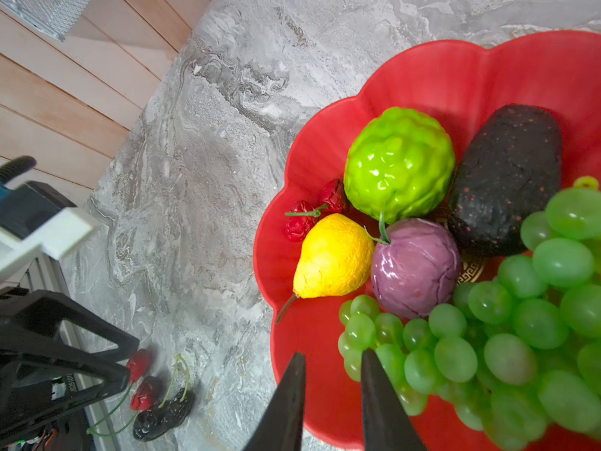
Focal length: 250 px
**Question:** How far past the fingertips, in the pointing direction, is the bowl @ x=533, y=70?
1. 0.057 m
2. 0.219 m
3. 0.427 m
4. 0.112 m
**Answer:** 4. 0.112 m

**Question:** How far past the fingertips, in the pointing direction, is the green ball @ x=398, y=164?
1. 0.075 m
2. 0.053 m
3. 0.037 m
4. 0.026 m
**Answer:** 1. 0.075 m

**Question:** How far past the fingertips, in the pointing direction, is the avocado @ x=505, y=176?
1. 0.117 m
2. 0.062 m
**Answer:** 2. 0.062 m

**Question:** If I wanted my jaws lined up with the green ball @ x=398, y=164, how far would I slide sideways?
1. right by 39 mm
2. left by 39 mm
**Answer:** 1. right by 39 mm

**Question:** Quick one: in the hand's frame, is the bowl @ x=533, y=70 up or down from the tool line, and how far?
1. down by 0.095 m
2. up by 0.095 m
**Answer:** 2. up by 0.095 m

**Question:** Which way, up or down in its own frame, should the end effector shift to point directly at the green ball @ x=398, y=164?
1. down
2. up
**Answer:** 2. up

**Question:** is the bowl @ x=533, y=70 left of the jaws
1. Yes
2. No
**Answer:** 2. No

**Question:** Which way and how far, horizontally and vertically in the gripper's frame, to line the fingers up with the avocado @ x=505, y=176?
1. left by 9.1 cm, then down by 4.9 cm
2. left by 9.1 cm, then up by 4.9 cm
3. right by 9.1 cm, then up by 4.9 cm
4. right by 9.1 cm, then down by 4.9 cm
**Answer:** 3. right by 9.1 cm, then up by 4.9 cm

